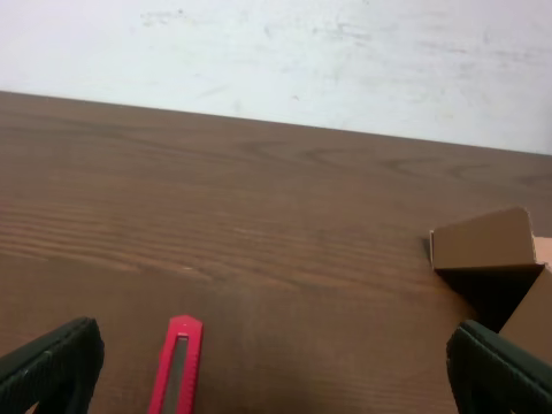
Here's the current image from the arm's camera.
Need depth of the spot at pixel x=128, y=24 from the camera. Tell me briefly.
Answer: From the lens, the spot at pixel x=128, y=24 is about 514 millimeters away.
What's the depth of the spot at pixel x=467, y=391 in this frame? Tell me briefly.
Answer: The distance from the camera to the spot at pixel x=467, y=391 is 88 millimeters.
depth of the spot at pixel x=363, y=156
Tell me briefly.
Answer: The depth of the spot at pixel x=363, y=156 is 531 millimeters.
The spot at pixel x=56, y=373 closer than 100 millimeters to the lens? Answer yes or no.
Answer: Yes
